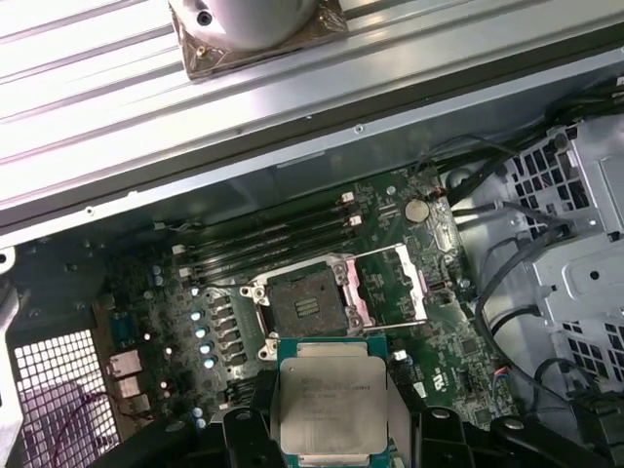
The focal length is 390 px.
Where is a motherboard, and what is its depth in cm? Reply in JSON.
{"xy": [358, 258], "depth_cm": 33.2}
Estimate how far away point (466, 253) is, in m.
0.345
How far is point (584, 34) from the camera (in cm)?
18.9
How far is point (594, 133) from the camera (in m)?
0.255
